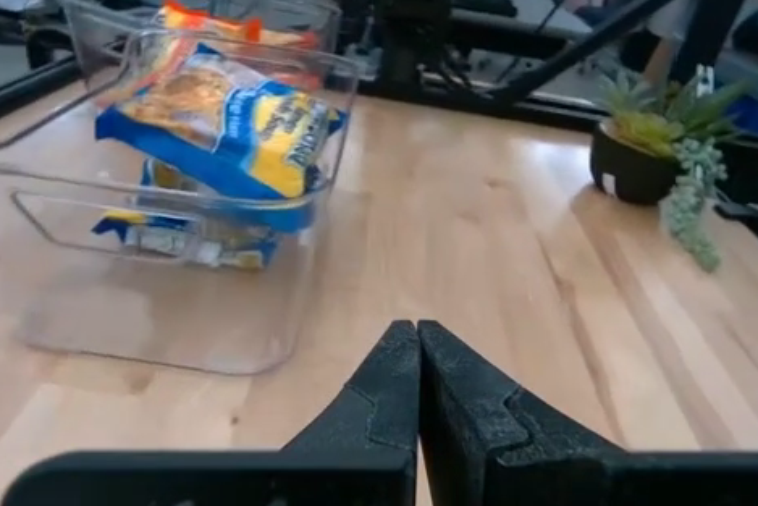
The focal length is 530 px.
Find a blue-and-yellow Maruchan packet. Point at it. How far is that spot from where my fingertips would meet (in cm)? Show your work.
Where the fingertips would meet: at (418, 352), depth ≈ 11.0 cm
Blue-and-yellow Maruchan packet: at (223, 123), depth ≈ 29.7 cm
Ahead = object depth − fingertip depth = 29.7 − 11.0 = 18.7 cm
Right of the fingertips ≈ -9.3 cm
Down from the fingertips ≈ -9.7 cm
Distance = √(ahead² + right² + down²) = √(18.7² + (-9.3)² + (-9.7)²) = 23.0 cm
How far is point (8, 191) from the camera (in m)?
0.210
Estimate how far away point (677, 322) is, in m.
0.356
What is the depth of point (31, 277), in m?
0.300
